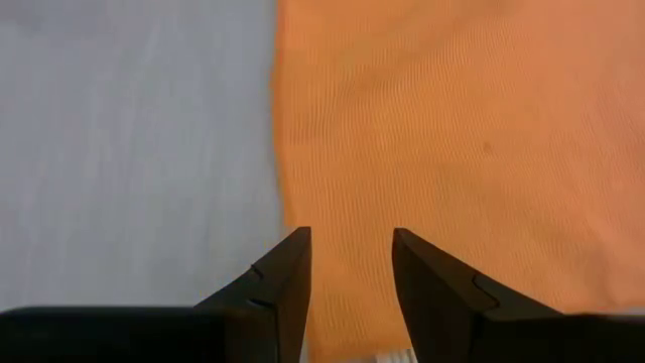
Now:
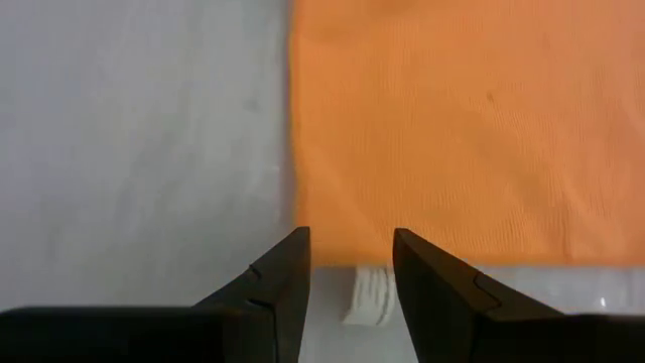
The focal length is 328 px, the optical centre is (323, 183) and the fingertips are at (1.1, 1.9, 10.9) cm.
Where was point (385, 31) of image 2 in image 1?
[368, 108]
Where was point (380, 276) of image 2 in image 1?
[404, 361]
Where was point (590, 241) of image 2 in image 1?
[635, 280]
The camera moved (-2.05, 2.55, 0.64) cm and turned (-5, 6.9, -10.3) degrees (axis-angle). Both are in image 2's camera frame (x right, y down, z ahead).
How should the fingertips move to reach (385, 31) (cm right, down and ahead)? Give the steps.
Same point in image 1: (368, 108)
Lens distortion: small
Without the rotation = (368, 108) rotated by (5, -6.9, 10.3) degrees = (344, 84)
Shift in y = 84 - 31 = 53 px
Pixels from centre = 84 - 183 = -99 px
Depth = (focal length * move down - pixels from centre * move ahead) / shift = (328 * 2.55 - (-99) * 0.64) / 53 = (836.4 - (-63.36)) / 53 = 899.76 / 53 = 17.0 cm
Right of the camera = (x - centre x) * depth / focal length = (385 - 323) * 17.0 / 328 = 3.2 cm
Down from the camera = (y - centre y) * depth / focal length = (31 - 183) * 17.0 / 328 = -7.9 cm
Offset = (right, down, depth) - fingertips = (3.2, -7.9, 17.0) - (1.1, 1.9, 10.9) = (2.1, -9.8, 6.1) cm
Between the fingers? no
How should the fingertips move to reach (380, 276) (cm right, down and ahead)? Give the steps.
Same point in image 1: (404, 361)
Lens distortion: small
Without the rotation = (404, 361) rotated by (5, -6.9, 10.3) degrees = (332, 331)
Shift in y = 331 - 276 = 55 px
Pixels from centre = 331 - 183 = 148 px
Depth = (focal length * move down - pixels from centre * move ahead) / shift = (328 * 2.55 - 148 * 0.64) / 55 = (836.4 - 94.72) / 55 = 741.68 / 55 = 13.5 cm
Right of the camera = (x - centre x) * depth / focal length = (380 - 323) * 13.5 / 328 = 2.3 cm
Down from the camera = (y - centre y) * depth / focal length = (276 - 183) * 13.5 / 328 = 3.8 cm
Offset = (right, down, depth) - fingertips = (2.3, 3.8, 13.5) - (1.1, 1.9, 10.9) = (1.2, 1.9, 2.6) cm
Between the fingers? no
